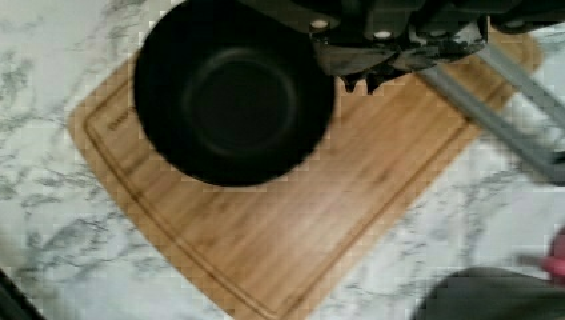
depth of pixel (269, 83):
40.5 cm
